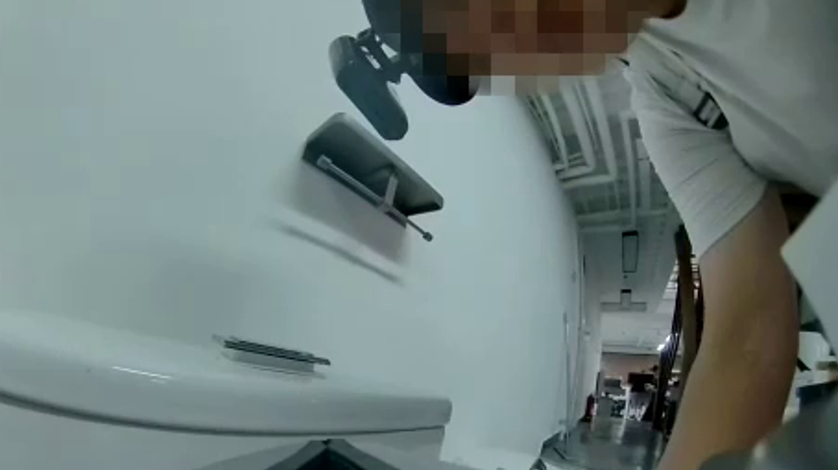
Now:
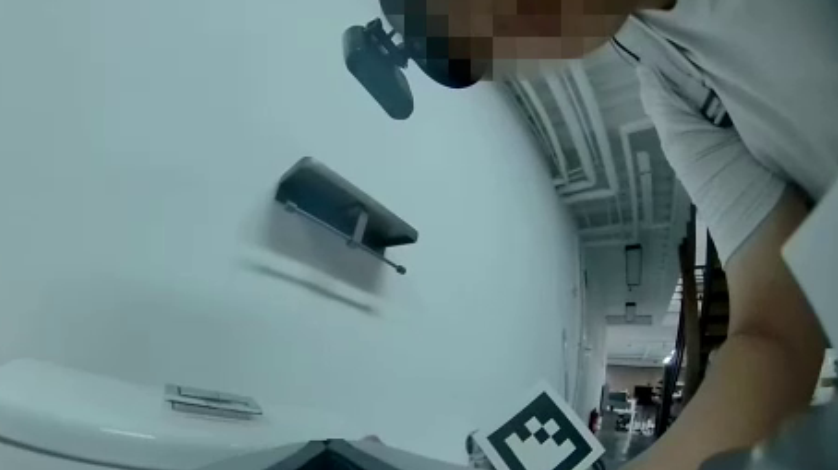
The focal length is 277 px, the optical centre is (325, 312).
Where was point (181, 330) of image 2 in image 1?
[206, 292]
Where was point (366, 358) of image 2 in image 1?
[391, 328]
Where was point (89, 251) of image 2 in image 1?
[104, 203]
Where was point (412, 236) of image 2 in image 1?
[438, 203]
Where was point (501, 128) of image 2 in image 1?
[506, 109]
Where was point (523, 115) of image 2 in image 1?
[525, 98]
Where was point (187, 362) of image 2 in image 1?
[212, 327]
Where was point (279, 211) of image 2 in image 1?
[307, 170]
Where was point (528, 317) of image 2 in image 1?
[534, 297]
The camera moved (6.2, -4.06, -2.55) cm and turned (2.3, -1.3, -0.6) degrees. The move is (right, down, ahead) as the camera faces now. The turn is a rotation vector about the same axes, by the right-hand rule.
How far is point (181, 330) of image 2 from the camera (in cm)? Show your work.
In image 1: (206, 292)
Lens distortion: too large to triangulate
Depth by eye ~ 38.2 cm
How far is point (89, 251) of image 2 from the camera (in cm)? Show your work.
In image 1: (104, 203)
Lens distortion: too large to triangulate
Depth by eye ~ 30.8 cm
